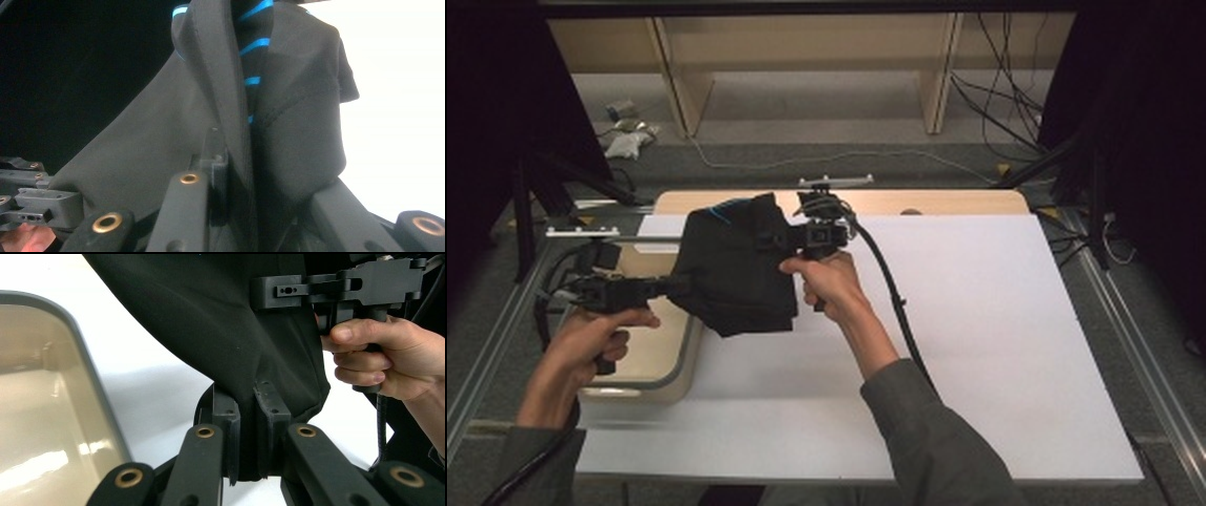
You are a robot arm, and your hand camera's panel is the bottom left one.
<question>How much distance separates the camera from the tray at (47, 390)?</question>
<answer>24.1 cm.</answer>
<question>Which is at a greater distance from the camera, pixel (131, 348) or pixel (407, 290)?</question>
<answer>Pixel (131, 348).</answer>
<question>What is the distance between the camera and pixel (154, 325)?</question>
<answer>9.3 cm.</answer>
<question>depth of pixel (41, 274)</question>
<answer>30.8 cm.</answer>
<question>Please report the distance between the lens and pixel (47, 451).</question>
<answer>21.5 cm.</answer>
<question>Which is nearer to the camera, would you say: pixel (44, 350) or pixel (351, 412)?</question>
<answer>Pixel (44, 350).</answer>
